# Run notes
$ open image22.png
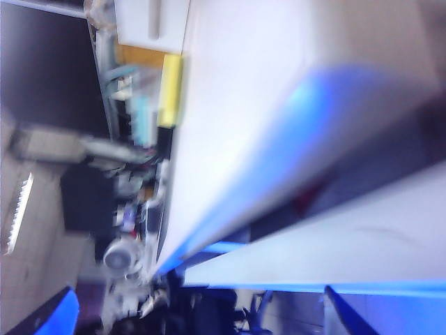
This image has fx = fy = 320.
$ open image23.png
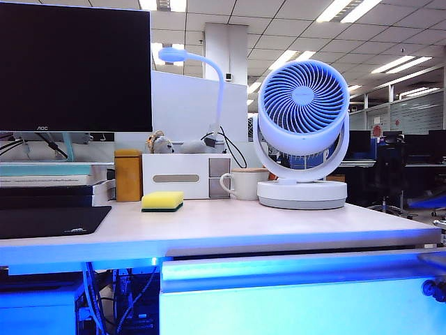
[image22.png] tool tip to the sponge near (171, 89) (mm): 448
